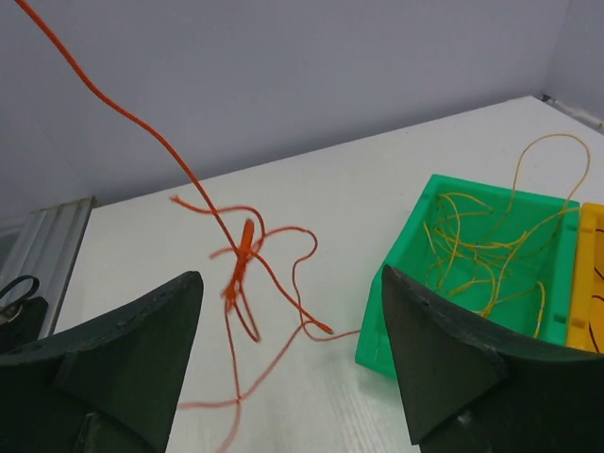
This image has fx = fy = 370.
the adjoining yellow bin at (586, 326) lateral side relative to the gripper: right
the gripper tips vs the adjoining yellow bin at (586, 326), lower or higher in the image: higher
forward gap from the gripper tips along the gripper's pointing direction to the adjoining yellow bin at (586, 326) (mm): 14
